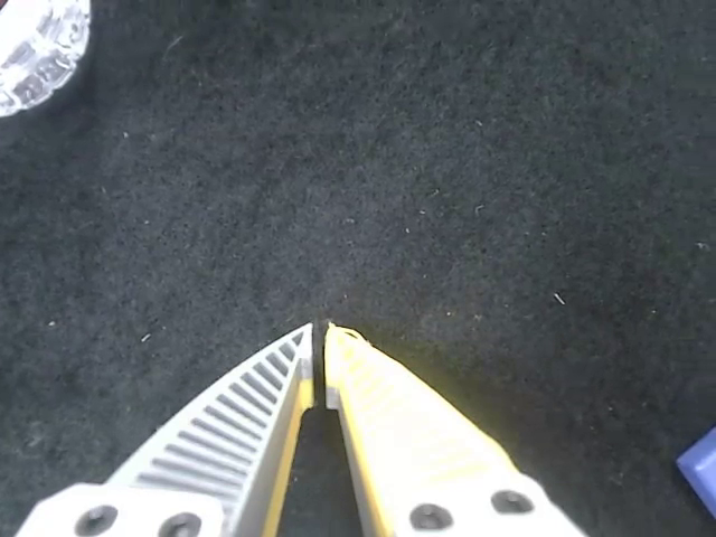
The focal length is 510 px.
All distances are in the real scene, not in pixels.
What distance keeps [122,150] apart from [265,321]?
6.2 cm

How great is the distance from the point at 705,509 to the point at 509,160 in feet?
0.358

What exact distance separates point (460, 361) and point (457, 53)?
3.50 inches

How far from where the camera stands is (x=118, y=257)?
13.8cm

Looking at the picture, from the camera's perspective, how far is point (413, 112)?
0.147 metres

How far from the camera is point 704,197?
14.7 cm

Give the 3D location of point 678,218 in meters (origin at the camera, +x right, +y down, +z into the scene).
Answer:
(0.095, -0.012, 0.146)

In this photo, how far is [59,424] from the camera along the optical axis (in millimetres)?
132

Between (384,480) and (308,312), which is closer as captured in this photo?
(384,480)

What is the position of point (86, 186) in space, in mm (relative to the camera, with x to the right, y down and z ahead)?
(-71, -21, 140)

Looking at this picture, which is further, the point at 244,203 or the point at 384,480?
the point at 244,203

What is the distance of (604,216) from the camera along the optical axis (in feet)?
0.476

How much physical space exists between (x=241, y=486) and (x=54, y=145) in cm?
11.1

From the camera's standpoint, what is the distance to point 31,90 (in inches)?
5.47

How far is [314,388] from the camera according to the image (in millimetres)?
130

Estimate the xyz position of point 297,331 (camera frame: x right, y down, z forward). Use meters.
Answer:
(-0.012, 0.017, 0.127)

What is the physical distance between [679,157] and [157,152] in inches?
5.89

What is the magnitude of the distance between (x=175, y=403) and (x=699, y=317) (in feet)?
0.477

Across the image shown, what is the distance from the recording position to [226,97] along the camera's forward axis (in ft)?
0.476

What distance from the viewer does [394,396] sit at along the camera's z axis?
10.3 cm

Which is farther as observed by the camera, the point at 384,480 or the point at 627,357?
the point at 627,357
